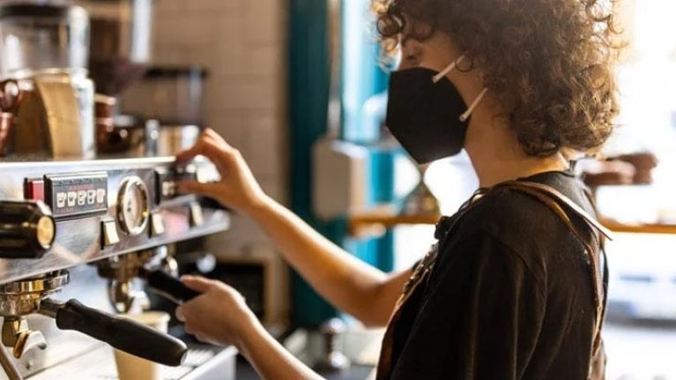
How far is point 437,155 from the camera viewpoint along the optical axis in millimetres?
1007

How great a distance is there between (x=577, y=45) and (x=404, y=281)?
1.55ft

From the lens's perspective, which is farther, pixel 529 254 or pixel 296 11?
pixel 296 11

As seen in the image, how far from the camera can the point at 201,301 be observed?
958 mm

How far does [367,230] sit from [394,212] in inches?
2.8

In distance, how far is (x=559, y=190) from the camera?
2.79ft

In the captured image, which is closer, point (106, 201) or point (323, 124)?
point (106, 201)

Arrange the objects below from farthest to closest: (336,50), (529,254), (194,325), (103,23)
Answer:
1. (336,50)
2. (103,23)
3. (194,325)
4. (529,254)

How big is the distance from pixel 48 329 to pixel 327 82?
3.58 feet

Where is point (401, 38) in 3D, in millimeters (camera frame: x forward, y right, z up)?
(982, 77, 183)

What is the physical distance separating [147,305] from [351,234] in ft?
2.27

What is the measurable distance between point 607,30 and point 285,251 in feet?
1.89

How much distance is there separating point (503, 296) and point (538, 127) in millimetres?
207

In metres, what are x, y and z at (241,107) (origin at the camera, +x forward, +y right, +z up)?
(1.94, -0.23, 0.20)

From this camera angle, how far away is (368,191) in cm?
189

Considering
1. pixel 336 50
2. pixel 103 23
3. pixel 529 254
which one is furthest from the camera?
pixel 336 50

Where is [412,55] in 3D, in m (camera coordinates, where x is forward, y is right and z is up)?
(0.97, 0.09, 0.16)

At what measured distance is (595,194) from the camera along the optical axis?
62.5 inches

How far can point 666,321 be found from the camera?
1752mm

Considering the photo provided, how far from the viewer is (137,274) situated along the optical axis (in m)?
1.01

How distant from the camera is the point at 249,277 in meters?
1.92

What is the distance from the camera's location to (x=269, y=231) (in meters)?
1.23

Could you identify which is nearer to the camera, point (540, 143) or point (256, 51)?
point (540, 143)
